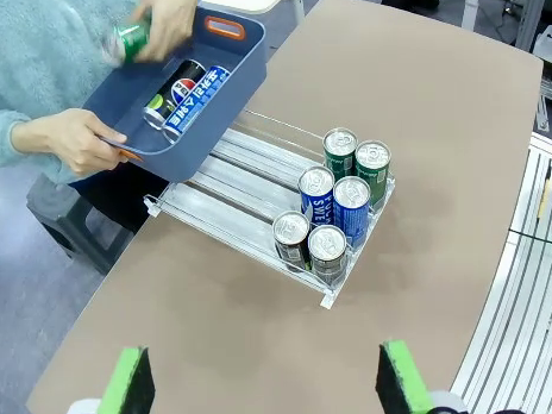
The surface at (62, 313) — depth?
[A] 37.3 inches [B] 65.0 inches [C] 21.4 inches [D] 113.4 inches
B

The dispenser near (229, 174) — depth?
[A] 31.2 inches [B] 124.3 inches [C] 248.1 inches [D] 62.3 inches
A

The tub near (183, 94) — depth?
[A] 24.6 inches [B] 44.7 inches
A

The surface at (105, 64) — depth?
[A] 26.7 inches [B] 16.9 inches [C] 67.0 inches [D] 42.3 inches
A

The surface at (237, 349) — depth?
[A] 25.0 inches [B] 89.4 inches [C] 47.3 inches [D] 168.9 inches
A

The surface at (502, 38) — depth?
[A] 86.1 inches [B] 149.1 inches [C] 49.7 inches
A

